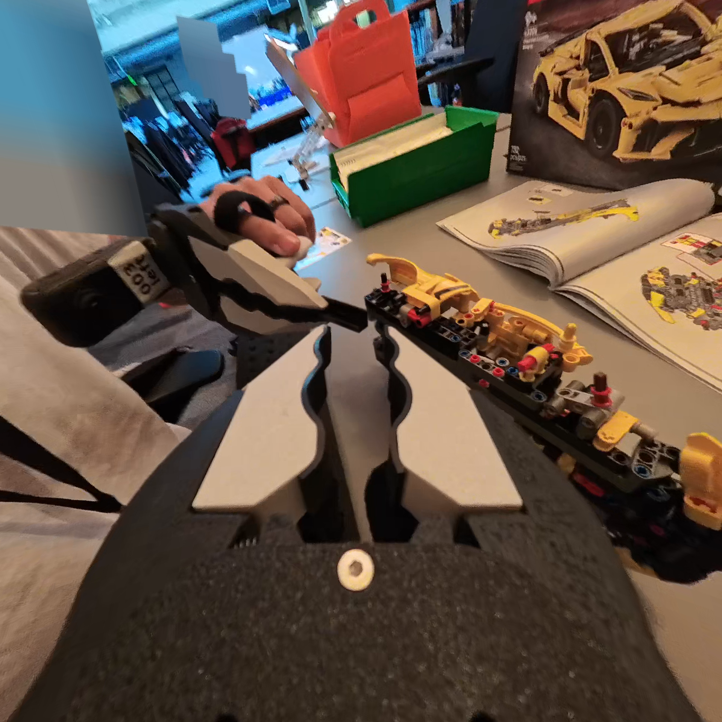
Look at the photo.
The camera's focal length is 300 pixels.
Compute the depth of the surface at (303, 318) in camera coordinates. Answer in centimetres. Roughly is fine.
The surface at (303, 318) has a depth from the camera of 17 cm.

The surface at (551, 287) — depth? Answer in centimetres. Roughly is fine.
In this image, the depth of the surface at (551, 287) is roughly 34 cm.

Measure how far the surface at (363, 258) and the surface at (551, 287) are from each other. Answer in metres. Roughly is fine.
The surface at (363, 258) and the surface at (551, 287) are 0.29 m apart.

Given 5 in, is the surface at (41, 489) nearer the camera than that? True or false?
False.

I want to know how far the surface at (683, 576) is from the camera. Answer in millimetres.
The distance from the camera to the surface at (683, 576) is 133 mm.

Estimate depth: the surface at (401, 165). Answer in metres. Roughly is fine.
The distance between the lens and the surface at (401, 165) is 0.53 m.

